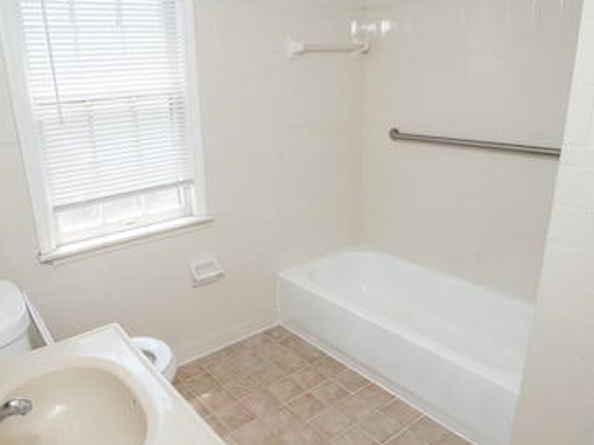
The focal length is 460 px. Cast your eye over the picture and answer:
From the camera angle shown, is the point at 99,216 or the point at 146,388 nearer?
the point at 146,388

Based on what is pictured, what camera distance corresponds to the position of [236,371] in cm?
241

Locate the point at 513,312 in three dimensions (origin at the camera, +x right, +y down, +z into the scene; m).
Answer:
(1.09, 0.46, 2.46)

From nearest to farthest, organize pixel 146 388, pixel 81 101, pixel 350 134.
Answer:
pixel 146 388, pixel 81 101, pixel 350 134

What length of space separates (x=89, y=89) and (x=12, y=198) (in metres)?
0.54

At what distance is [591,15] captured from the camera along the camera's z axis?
1.23 m

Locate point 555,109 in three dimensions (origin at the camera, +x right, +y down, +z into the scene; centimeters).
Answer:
(112, -50, 216)

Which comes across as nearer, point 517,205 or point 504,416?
point 504,416

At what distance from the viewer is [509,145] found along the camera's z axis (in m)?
2.31

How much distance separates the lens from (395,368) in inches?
86.8

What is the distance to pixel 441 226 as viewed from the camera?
273 cm

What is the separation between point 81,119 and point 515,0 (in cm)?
198

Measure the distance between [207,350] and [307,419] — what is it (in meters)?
0.73

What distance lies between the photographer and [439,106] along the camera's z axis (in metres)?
2.57

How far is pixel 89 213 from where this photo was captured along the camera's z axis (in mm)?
2023

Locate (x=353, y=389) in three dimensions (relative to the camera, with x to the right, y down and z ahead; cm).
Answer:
(27, 82, 230)

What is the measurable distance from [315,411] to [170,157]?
1.37 meters

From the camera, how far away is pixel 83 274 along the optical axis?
78.3 inches

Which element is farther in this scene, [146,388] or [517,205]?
[517,205]

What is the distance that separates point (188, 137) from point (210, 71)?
1.07 ft

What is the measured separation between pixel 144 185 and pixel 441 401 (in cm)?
163

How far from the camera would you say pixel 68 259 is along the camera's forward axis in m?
1.93

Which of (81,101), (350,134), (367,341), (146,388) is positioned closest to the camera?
(146,388)
